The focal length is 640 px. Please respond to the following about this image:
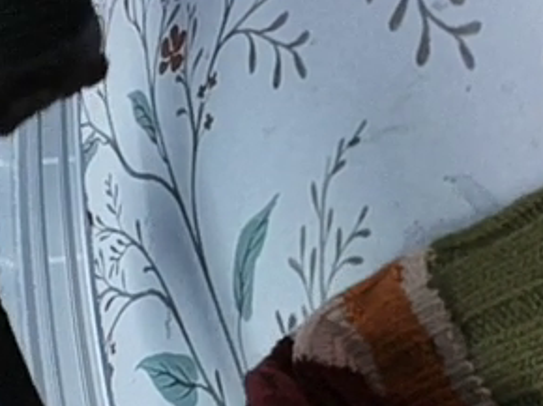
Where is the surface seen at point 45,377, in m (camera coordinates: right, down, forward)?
(-0.094, 0.068, 0.244)

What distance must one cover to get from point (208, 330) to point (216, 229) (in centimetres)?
2.4

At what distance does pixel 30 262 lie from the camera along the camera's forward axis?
26.8 cm

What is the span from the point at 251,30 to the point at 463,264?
0.091 m

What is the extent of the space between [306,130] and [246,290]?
0.039 m

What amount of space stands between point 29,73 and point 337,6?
0.310 ft

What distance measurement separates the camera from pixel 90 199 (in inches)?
8.71

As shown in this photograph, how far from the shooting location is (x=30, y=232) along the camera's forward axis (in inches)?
10.66

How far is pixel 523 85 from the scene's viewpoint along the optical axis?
0.094 metres

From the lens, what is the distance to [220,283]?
15.2 cm

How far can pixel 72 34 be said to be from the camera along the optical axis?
0.174 ft

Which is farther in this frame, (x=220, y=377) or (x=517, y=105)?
(x=220, y=377)

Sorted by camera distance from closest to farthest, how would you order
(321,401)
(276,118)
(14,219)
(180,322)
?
(321,401)
(276,118)
(180,322)
(14,219)

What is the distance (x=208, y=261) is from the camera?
0.156 metres

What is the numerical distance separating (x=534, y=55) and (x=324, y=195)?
50 mm

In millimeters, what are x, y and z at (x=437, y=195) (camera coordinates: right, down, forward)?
(28, -1, 105)

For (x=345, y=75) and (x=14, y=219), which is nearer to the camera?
(x=345, y=75)

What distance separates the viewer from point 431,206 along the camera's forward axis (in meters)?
0.106

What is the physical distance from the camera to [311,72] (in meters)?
0.135

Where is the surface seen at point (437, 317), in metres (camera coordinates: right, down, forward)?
(0.024, 0.016, 0.089)

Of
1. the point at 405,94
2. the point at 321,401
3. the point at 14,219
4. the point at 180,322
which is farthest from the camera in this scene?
the point at 14,219

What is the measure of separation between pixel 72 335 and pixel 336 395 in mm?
156
